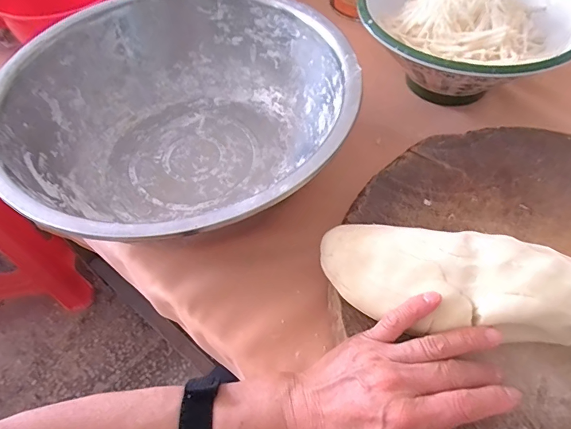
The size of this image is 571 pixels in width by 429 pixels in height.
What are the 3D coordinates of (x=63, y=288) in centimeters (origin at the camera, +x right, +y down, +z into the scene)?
(-58.4, 19.6, 105.6)

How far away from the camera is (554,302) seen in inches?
10.41

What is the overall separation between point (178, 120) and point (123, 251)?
190 millimetres

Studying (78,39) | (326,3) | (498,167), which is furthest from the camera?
(326,3)

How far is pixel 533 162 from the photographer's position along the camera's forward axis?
0.397 meters

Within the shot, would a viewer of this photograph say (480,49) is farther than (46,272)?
No

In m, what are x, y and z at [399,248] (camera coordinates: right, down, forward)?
(0.081, 0.025, 0.294)

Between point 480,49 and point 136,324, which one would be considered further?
point 136,324

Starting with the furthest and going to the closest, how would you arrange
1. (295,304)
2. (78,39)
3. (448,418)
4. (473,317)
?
(78,39) > (295,304) > (473,317) > (448,418)

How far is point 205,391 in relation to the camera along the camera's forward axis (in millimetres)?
262

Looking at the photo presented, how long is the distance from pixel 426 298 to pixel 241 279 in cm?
17.0

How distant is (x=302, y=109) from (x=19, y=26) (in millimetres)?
390

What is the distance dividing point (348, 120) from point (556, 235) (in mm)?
201

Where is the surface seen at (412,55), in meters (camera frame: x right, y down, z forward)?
(0.124, -0.153, 0.412)

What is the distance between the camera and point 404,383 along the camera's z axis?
0.246 meters

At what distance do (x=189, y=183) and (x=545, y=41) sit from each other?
42.7cm

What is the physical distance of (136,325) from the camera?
109.8cm

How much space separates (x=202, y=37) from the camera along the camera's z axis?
0.515 meters

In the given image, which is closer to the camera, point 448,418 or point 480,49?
point 448,418

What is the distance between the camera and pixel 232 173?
0.458m

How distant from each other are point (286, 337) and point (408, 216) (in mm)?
151

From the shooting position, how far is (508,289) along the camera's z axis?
0.891 ft

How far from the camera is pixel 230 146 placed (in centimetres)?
48.3
